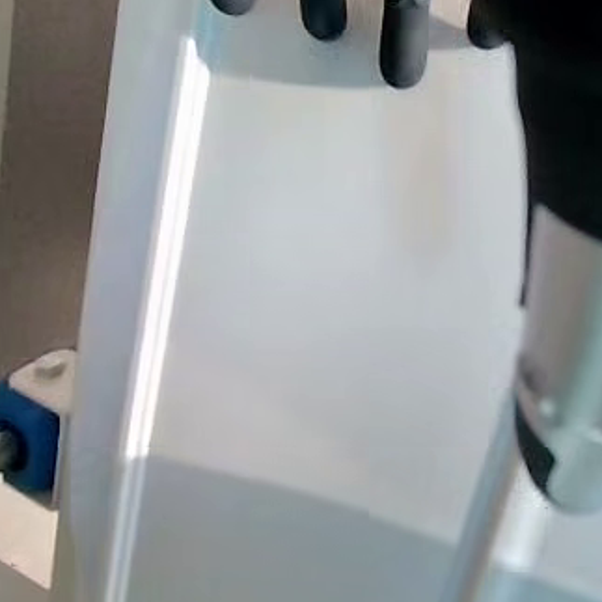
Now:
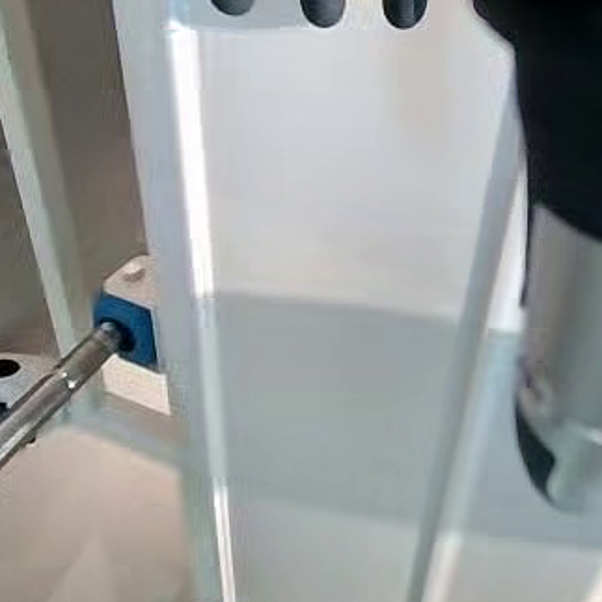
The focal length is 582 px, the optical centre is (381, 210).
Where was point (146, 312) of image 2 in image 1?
[54, 418]
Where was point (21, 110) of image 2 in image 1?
out of view
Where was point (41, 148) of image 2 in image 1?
out of view
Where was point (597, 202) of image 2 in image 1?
on the gripper
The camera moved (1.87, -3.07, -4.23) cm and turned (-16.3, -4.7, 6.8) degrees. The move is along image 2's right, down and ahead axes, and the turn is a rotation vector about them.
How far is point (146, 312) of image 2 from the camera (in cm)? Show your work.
Same point in image 1: (54, 418)
Lens distortion: small
Without the rotation = (54, 418) rotated by (16.3, 4.7, -6.8) degrees = (147, 270)
Disparity in y = 270 − 312 = -42 px
Pixels from centre = 270 − 210 = 60 px
Depth = (focal length × move down − pixels from centre × move ahead) / disparity = (582 × (-3.07) − 60 × (-4.23)) / (-42) = (-1786.74 − (-253.8)) / (-42) = -1532.94 / (-42) = 36.5 cm
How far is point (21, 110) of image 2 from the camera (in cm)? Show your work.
Same point in image 1: out of view, so can't triangulate
Estimated depth ≈ 42.7 cm
